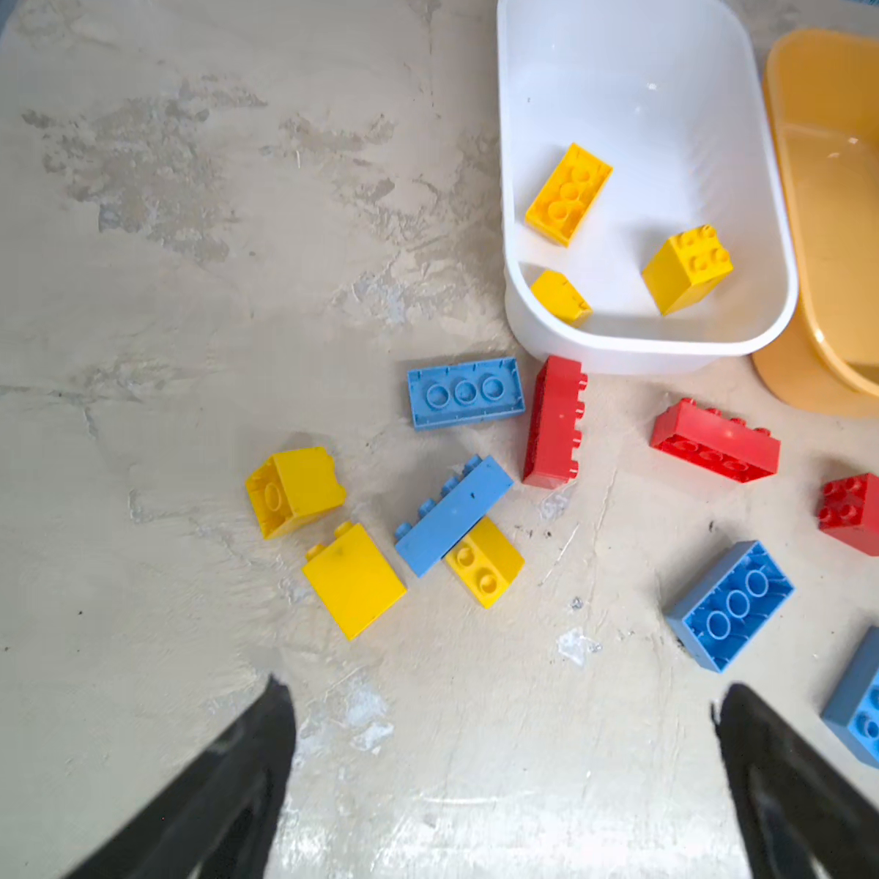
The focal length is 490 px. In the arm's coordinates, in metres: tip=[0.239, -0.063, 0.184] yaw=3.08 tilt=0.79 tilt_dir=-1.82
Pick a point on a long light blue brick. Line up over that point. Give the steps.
Long light blue brick: at (454, 513)
Going straight down, the gripper lands at: (452, 635)
Offset right in the picture: about -0.003 m
Offset up in the picture: about 0.055 m
Picture right, in the arm's axes = (cos(yaw), sin(yaw)) = (cos(3.08), sin(3.08)) = (-0.998, 0.062)
Picture up, in the arm's axes = (-sin(yaw), cos(yaw)) = (-0.062, -0.998)
Move = offset right * picture right + offset up * picture up = -0.003 * (-0.998, 0.062) + 0.055 * (-0.062, -0.998) = (0.000, -0.055) m
Target = tip + move = (0.239, -0.063) + (0.000, -0.055) = (0.239, -0.118) m
Length of the move = sqrt(0.000^2 + (-0.055)^2) = 0.055 m
Already lined up (within 0.02 m)? 0.055 >= 0.02, so no
